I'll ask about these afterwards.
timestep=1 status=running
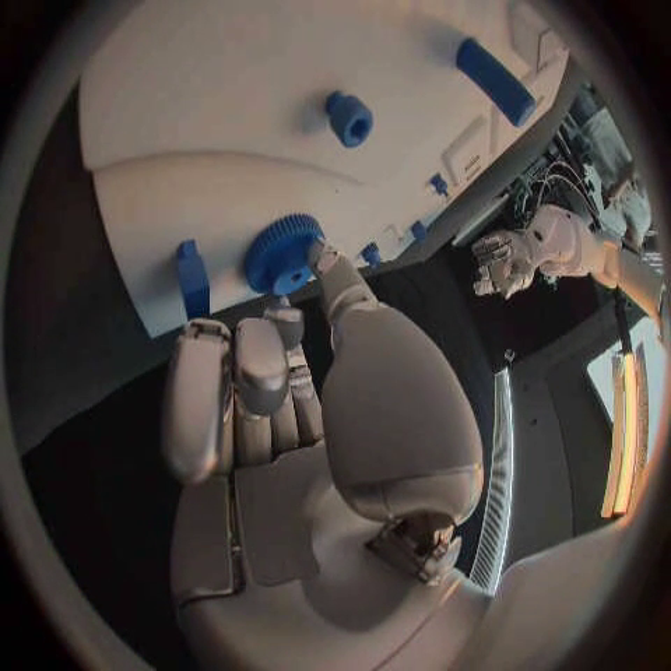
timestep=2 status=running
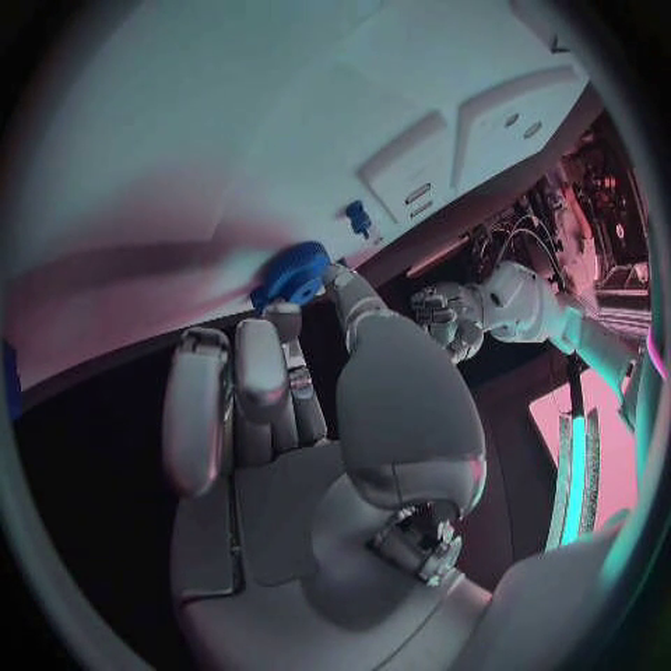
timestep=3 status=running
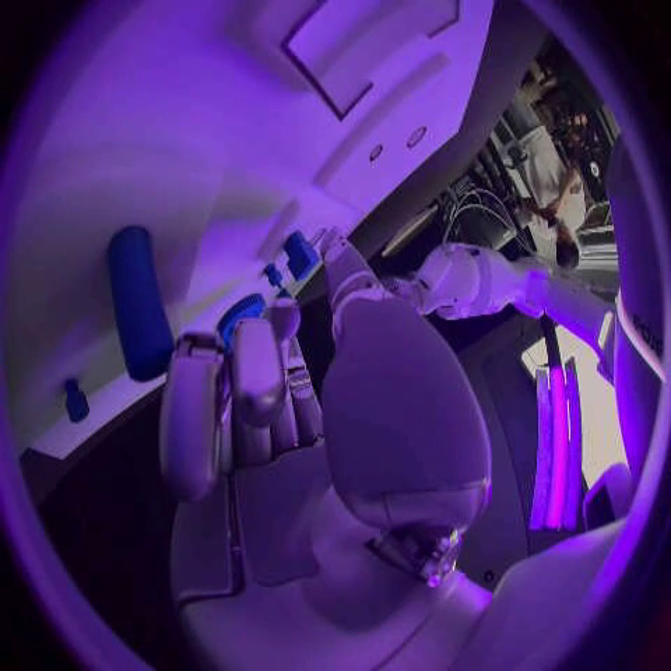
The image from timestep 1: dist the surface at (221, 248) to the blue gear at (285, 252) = 38 millimetres.
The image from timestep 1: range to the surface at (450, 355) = 1265 millimetres.
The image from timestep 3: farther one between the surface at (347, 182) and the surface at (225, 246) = The surface at (347, 182).
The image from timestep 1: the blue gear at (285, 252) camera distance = 110 millimetres.
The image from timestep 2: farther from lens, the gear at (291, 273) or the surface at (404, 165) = The gear at (291, 273).
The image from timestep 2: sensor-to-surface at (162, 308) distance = 95 millimetres.
